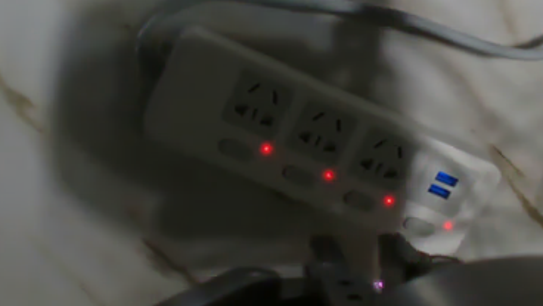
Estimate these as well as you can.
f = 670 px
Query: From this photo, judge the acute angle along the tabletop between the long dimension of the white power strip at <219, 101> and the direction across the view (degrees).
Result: 25°
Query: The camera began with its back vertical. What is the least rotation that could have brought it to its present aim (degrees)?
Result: 68°
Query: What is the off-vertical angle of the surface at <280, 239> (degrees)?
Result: 90°
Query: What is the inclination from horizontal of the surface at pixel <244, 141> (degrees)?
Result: 3°
